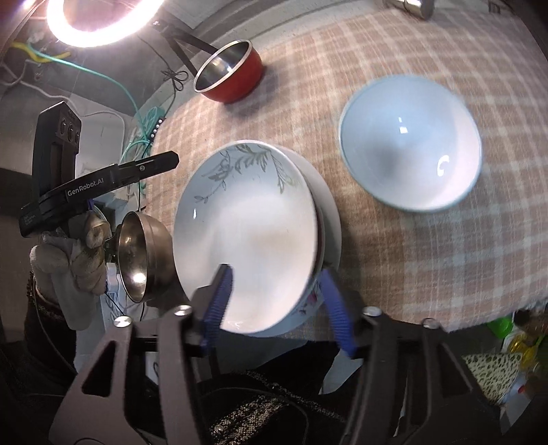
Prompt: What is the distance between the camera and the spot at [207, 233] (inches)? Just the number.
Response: 9.4

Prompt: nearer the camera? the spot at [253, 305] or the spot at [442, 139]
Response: spot at [442, 139]

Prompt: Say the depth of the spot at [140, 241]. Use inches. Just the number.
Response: 12.2

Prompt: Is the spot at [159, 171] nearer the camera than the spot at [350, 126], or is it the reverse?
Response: spot at [350, 126]

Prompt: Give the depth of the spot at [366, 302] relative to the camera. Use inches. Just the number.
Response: 6.6

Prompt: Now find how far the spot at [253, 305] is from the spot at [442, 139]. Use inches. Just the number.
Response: 8.8

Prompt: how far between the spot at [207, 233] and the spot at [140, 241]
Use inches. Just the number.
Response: 6.7

